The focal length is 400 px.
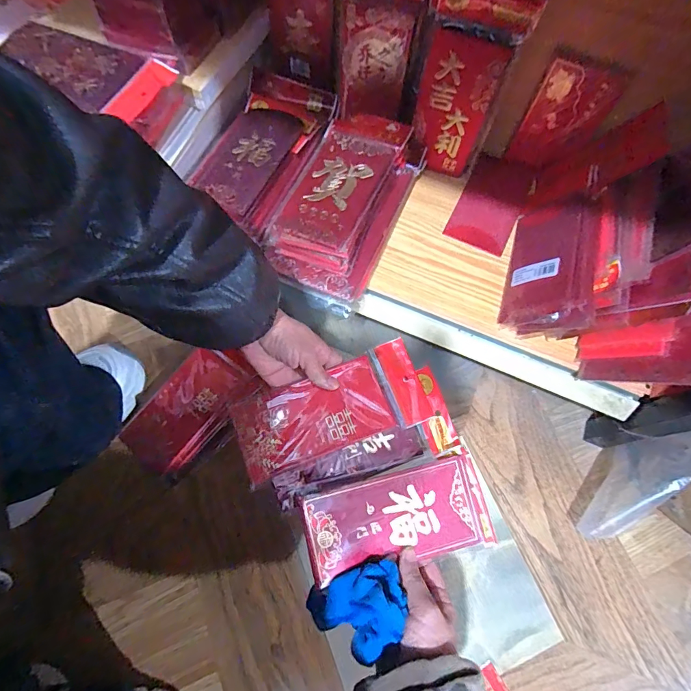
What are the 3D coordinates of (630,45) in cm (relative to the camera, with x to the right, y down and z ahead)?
(30.6, -32.2, 43.2)

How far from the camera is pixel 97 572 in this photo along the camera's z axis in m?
0.504

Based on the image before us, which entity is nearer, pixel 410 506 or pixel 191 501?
pixel 410 506

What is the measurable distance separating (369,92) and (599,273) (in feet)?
1.231

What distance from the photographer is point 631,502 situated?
0.476 meters

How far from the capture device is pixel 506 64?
453mm

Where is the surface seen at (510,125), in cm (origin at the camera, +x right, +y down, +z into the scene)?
(21.8, -29.1, 53.3)

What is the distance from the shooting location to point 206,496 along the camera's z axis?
0.534 metres

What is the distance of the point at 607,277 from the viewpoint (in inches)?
17.39

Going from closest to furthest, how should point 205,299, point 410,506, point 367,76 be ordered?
point 205,299
point 410,506
point 367,76

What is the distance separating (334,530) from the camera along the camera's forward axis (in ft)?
1.277

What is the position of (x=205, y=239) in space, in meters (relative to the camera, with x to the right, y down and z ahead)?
(-0.109, -0.083, 0.314)

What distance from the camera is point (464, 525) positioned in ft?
1.315

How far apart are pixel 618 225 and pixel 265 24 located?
0.517m

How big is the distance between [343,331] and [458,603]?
392mm

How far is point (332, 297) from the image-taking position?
1.624ft

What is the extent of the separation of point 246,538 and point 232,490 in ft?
0.204

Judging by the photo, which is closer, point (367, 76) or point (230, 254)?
point (230, 254)

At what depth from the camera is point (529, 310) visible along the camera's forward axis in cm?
47.1

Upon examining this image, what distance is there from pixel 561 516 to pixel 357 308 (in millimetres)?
390

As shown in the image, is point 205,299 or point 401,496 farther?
point 401,496

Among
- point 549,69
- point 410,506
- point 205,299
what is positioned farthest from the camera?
point 549,69

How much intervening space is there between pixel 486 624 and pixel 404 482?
0.252m
